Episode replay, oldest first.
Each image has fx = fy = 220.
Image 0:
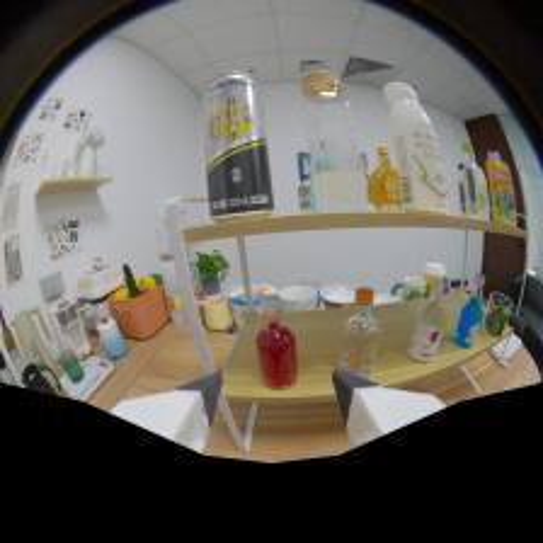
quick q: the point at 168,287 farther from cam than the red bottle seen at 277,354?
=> Yes
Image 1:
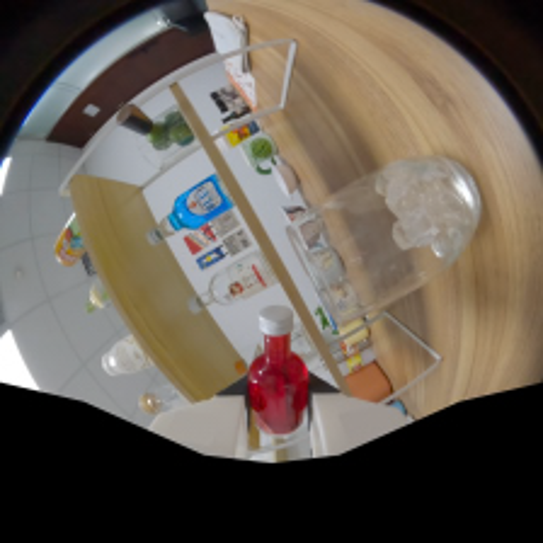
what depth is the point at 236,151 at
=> Approximately 1785 millimetres.
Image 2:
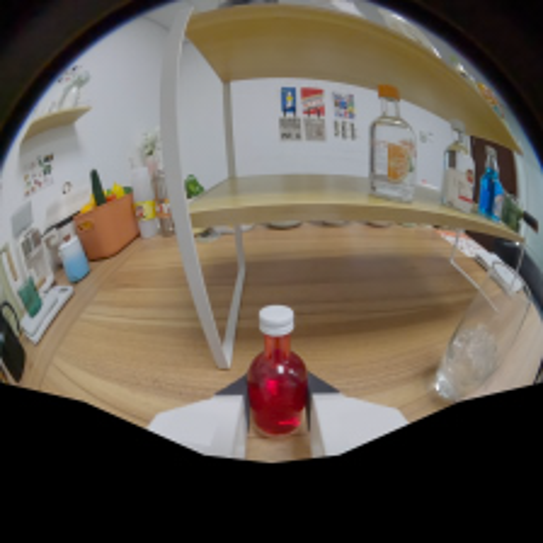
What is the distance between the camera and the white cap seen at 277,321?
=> Depth: 96 millimetres.
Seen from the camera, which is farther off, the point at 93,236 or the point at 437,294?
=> The point at 93,236 is farther.
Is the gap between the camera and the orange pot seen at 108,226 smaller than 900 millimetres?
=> Yes
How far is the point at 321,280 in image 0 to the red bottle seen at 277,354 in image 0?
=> I'd say 1931 millimetres.
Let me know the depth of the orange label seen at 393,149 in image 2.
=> Depth: 107 millimetres.
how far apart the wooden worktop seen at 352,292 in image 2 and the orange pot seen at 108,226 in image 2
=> I get 584 millimetres.
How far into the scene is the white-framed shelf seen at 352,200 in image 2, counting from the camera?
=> Estimated at 123 millimetres.
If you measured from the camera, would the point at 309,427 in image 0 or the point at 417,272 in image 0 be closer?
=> The point at 309,427 in image 0 is nearer the lens.
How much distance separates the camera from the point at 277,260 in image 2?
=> Depth: 393 millimetres.
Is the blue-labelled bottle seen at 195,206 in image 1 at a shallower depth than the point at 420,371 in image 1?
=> Yes
